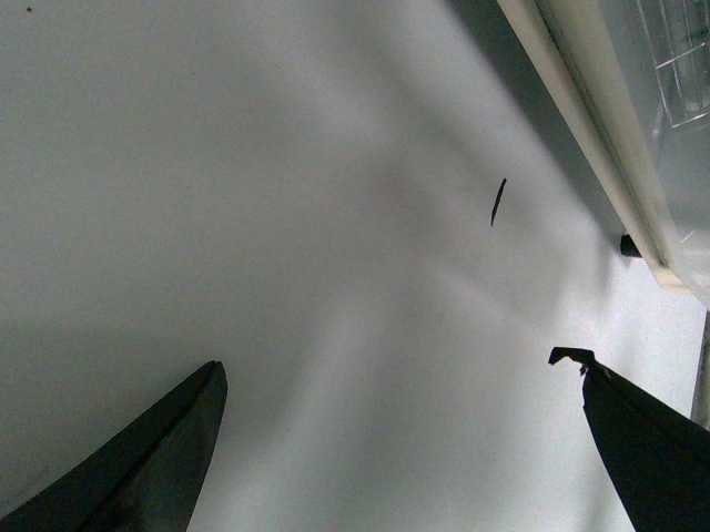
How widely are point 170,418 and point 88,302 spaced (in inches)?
1.09

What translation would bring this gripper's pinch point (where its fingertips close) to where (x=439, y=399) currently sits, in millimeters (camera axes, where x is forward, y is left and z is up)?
(67, -24, -27)

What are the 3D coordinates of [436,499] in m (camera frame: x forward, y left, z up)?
(0.173, -0.032, -0.089)

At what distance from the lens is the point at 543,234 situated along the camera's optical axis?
0.224 m

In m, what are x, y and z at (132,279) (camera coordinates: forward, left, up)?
(0.088, 0.044, -0.001)

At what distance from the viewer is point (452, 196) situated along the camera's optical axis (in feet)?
0.534

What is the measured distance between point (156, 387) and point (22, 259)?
3.5cm

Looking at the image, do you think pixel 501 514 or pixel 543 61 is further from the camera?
pixel 501 514

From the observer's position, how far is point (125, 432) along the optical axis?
0.074 meters

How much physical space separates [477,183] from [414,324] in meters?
0.064

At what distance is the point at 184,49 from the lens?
0.092 metres

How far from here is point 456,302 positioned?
0.561 ft

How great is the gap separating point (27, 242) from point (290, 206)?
0.182ft

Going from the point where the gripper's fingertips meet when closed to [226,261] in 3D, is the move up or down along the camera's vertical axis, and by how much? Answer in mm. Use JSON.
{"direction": "up", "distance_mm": 24}

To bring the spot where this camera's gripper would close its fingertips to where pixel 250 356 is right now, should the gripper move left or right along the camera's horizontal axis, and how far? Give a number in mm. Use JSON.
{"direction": "left", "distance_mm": 34}

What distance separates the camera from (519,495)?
0.230m

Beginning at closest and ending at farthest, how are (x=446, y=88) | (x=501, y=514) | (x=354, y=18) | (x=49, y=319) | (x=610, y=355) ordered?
(x=49, y=319) → (x=354, y=18) → (x=446, y=88) → (x=501, y=514) → (x=610, y=355)

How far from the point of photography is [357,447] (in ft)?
0.450

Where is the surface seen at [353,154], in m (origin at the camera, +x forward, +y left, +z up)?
(0.126, 0.000, 0.034)

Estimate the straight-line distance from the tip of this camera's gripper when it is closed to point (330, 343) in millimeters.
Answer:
29

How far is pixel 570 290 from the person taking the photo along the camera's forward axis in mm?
261

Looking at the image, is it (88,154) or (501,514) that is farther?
(501,514)

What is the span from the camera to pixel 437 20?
0.149m

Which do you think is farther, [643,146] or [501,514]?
[501,514]

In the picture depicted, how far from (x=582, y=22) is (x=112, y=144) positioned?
0.412ft

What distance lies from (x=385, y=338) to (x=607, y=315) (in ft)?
0.808

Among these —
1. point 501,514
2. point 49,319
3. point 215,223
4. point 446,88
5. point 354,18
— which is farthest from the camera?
point 501,514
